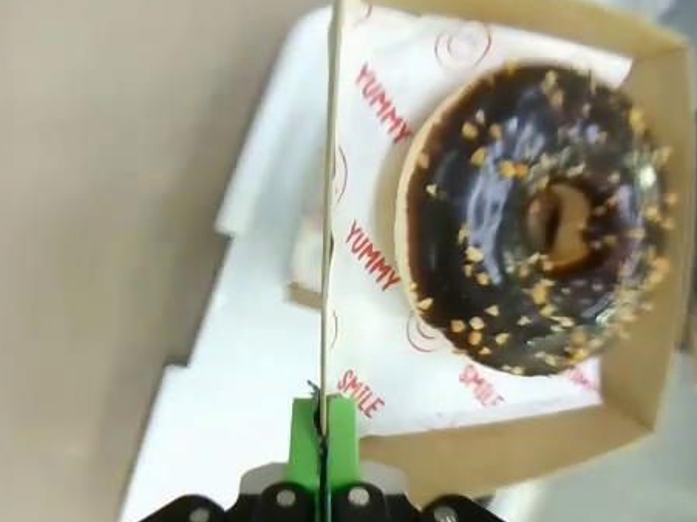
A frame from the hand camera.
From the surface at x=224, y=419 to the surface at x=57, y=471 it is 14.0 cm.
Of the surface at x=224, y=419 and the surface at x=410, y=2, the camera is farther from the surface at x=224, y=419.
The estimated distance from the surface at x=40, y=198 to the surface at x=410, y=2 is 28.9 cm.
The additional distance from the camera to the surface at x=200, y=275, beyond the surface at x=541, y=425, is 19.3 cm.
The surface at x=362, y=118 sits 16.1 cm from the camera.
